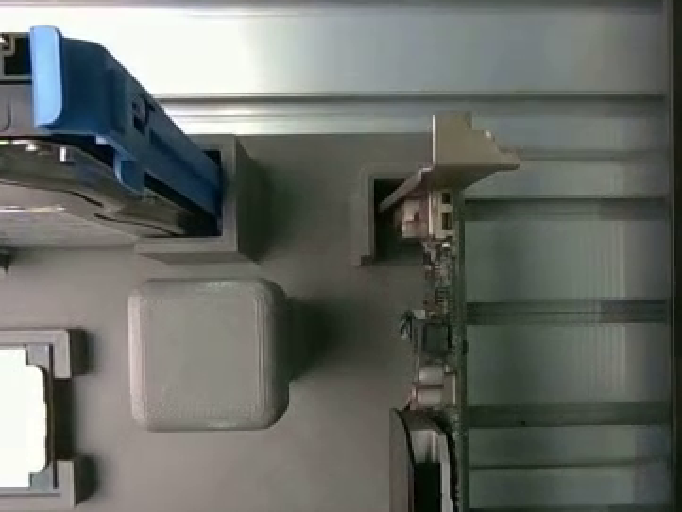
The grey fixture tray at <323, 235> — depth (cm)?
About 28.2 centimeters
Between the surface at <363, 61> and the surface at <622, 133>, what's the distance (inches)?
About 4.0 inches
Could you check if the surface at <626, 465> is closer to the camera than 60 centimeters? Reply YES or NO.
YES
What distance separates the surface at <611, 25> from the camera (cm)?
About 28.8 centimeters
